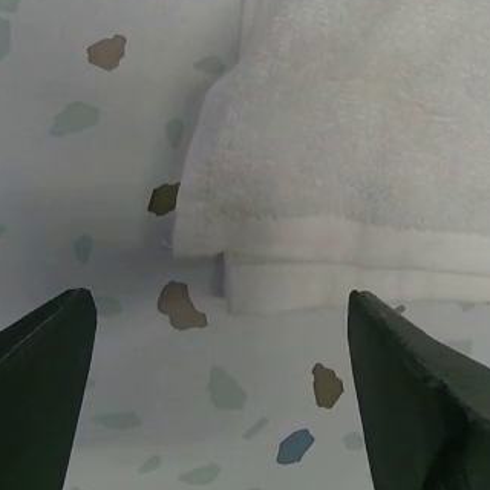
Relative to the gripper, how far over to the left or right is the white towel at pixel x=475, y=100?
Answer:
right by 8.1 cm
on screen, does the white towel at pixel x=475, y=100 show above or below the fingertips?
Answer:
above
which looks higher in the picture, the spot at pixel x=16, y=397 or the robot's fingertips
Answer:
the robot's fingertips
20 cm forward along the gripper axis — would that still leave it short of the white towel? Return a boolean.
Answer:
false
